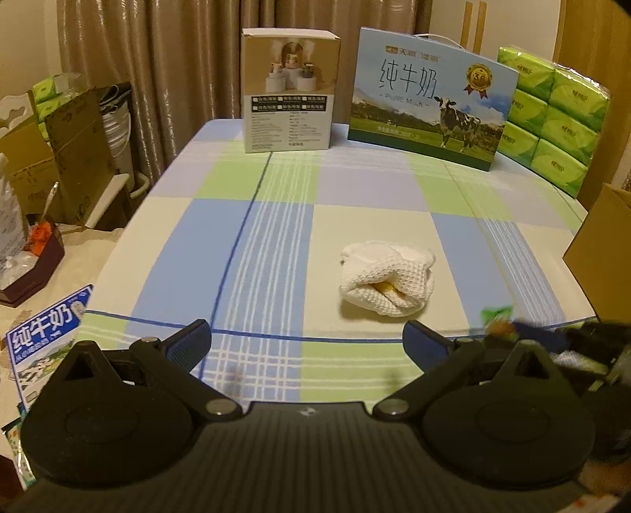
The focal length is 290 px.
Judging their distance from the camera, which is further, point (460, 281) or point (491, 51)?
point (491, 51)

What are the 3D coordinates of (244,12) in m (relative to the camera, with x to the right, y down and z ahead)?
(-0.259, -0.974, 0.886)

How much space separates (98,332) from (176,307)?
77 mm

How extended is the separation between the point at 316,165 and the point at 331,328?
25.6 centimetres

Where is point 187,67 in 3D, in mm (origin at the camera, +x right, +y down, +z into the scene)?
(-551, -840, 1073)

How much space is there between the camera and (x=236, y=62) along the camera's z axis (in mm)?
1053

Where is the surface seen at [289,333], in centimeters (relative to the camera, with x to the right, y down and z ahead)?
(-1.5, 6.2, 21.8)

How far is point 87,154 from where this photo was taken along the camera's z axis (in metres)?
0.775

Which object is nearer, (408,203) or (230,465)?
(230,465)

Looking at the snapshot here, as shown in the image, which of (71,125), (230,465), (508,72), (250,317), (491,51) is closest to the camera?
(230,465)

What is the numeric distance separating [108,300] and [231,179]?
215mm

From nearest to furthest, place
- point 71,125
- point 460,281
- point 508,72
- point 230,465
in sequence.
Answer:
point 230,465
point 460,281
point 508,72
point 71,125

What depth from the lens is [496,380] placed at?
0.062 meters

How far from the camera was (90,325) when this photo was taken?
0.657ft

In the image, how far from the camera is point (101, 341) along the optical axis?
0.192 m

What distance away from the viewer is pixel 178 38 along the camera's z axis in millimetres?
952

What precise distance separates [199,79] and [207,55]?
0.143 metres

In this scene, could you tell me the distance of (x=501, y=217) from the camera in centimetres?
35.2

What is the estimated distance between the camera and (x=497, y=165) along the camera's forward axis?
0.480 m

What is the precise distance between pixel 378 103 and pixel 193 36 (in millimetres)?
1103

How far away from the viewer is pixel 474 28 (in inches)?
24.52

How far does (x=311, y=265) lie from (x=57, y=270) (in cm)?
73.2

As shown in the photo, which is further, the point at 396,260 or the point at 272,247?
the point at 272,247
